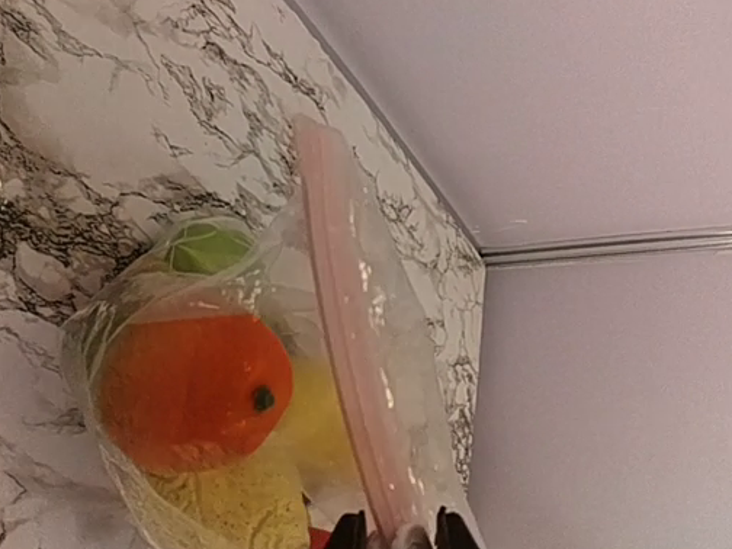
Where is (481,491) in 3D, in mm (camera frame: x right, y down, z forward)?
(196, 376, 776)

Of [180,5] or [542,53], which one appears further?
[542,53]

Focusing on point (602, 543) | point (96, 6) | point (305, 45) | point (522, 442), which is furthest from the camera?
point (522, 442)

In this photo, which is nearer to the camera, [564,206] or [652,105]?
[652,105]

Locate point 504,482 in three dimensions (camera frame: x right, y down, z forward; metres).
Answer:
(0.234, 0.357, 0.764)

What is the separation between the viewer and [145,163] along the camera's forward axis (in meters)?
0.29

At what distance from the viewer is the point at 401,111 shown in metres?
0.61

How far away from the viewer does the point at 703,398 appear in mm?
653

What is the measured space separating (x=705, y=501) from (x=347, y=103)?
30.64 inches

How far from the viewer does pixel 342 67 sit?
0.54m

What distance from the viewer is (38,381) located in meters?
0.22

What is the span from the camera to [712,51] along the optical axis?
0.41 metres

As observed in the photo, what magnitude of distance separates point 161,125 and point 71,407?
0.624ft

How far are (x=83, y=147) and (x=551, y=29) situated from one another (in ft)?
1.49

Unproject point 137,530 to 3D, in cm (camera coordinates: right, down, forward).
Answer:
(-14.5, 15.9, 25.6)

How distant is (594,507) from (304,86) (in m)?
0.74

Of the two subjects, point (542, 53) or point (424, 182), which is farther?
point (424, 182)

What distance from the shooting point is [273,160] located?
1.339 feet

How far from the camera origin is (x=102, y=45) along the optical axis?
0.26 m

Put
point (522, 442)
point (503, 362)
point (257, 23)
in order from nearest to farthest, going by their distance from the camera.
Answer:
point (257, 23)
point (522, 442)
point (503, 362)

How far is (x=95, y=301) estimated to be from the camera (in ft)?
0.84

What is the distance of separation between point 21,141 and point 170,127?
113 millimetres

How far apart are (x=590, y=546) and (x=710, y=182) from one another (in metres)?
0.61
